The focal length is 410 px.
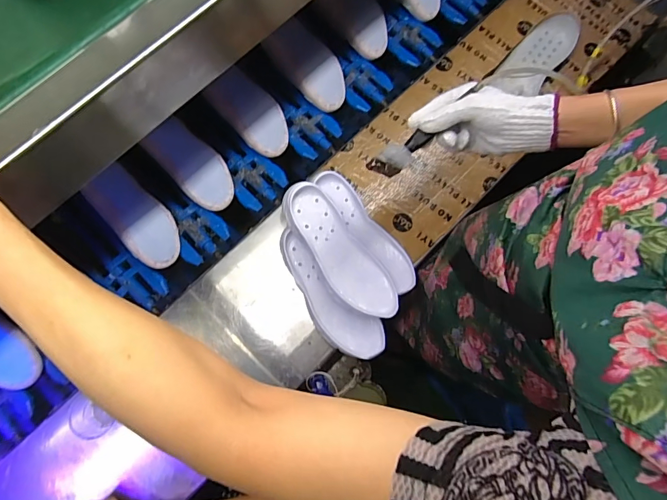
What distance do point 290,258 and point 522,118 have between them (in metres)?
0.37

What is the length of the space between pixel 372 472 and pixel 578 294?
0.15 meters

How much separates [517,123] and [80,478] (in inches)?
30.19

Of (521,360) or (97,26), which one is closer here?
(97,26)

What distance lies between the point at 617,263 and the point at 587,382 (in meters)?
0.07

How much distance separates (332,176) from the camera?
0.67m

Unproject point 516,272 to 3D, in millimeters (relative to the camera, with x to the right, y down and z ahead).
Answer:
(190, 24, 432)

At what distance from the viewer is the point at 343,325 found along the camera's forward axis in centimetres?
63.4

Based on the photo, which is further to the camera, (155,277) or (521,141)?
(155,277)

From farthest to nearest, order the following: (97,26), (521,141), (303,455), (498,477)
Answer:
(521,141)
(97,26)
(303,455)
(498,477)

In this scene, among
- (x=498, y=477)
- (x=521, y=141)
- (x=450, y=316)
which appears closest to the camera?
(x=498, y=477)

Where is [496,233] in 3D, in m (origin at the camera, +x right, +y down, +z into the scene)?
(0.184, -0.019, 0.470)

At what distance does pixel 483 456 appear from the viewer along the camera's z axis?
18.8 centimetres

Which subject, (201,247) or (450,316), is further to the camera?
(201,247)

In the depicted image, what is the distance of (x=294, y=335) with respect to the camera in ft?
2.13

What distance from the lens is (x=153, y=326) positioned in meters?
0.26

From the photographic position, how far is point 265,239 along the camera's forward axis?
67.9 cm

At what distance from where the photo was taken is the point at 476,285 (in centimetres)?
50.0

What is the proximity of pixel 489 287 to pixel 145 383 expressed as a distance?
371 millimetres

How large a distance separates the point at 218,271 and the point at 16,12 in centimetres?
41.2

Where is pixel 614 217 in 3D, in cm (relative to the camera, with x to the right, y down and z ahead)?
(16.1, -1.9, 24.1)

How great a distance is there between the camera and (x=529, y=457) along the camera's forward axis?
7.18 inches

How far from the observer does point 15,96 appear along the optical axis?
0.31 m
